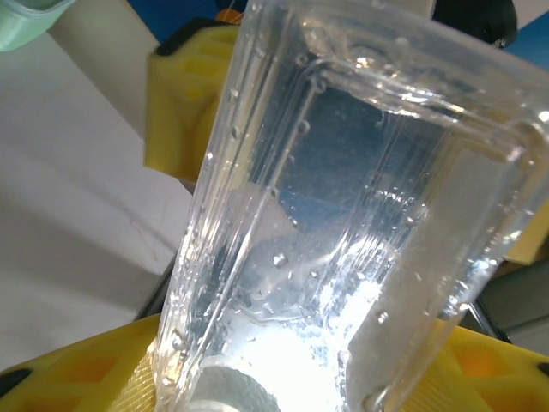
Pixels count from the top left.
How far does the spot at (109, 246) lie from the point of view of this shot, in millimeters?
472 mm.
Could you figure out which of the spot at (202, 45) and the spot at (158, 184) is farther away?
The spot at (158, 184).
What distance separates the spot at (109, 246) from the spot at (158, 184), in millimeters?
197 mm.
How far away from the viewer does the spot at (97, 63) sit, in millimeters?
688 mm.
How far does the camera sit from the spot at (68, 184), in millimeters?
468 mm.
